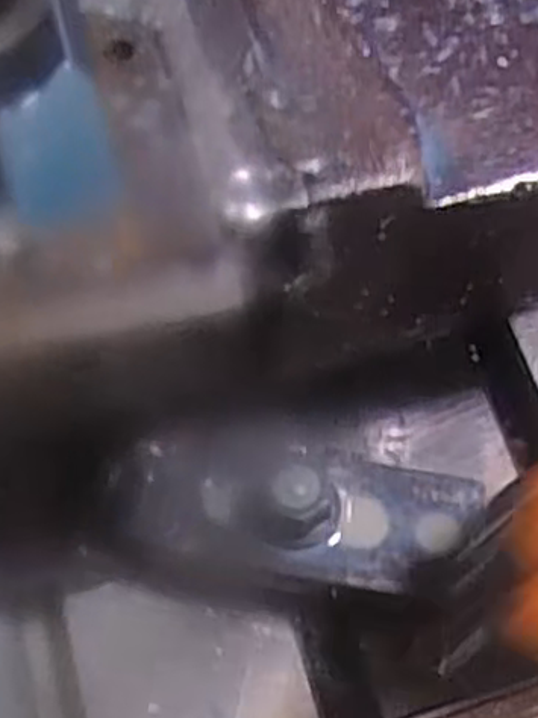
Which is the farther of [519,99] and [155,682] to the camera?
[155,682]

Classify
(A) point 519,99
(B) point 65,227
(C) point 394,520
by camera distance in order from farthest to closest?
(C) point 394,520, (A) point 519,99, (B) point 65,227

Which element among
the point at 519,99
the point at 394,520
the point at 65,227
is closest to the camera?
the point at 65,227

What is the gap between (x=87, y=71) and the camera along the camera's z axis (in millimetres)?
277

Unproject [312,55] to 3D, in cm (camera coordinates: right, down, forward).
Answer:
(1.2, -8.1, 29.1)

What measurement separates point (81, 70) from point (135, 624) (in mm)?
212

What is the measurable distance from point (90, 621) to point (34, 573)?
0.029 meters

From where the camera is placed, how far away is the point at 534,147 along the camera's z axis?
289mm

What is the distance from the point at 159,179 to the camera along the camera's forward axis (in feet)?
0.860

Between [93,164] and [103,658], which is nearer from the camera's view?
[93,164]

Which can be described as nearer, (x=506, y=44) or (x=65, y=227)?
(x=65, y=227)

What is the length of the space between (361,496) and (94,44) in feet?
0.582

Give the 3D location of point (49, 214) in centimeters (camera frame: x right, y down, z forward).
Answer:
(-5.4, -3.5, 26.1)

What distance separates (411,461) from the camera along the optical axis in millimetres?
425

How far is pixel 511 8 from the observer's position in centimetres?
31.5

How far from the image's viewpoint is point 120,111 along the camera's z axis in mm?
272

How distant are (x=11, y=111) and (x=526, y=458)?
25.9cm

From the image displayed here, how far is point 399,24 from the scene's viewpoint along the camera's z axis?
0.313 meters

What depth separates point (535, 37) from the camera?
0.310m

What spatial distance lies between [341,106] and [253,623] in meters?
0.206

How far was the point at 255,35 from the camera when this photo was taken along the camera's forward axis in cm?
29.2

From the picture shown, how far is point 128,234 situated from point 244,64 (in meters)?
0.058

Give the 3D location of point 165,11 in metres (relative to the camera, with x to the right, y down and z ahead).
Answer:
(-0.028, -0.093, 0.293)
